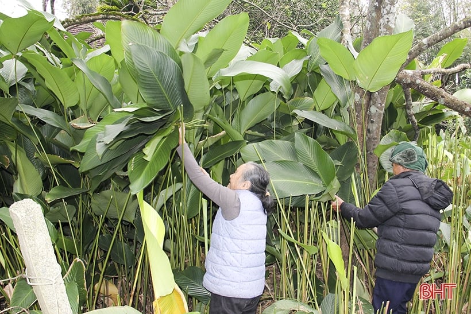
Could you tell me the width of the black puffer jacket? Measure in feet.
1.8 feet
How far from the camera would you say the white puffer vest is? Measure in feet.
11.5 feet
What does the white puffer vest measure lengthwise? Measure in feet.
1.8 feet
